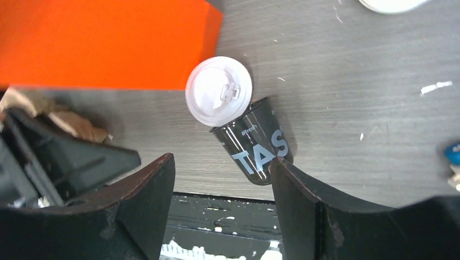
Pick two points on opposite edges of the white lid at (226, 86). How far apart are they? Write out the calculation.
Actual size ≈ 9.0 cm
Endpoints: (188, 105), (249, 75)
Size in pixels = sqrt((249 - 188)^2 + (105 - 75)^2) = 68 px
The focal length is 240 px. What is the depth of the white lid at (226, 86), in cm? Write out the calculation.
Distance from the camera = focal length * actual size / size in pixels = 240 * 9.0 / 68 = 31.8 cm
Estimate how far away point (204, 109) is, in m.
0.31
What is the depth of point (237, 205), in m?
0.37
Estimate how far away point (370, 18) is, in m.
0.27
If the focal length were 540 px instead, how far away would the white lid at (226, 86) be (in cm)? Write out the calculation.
Distance from the camera = focal length * actual size / size in pixels = 540 * 9.0 / 68 = 71.5 cm
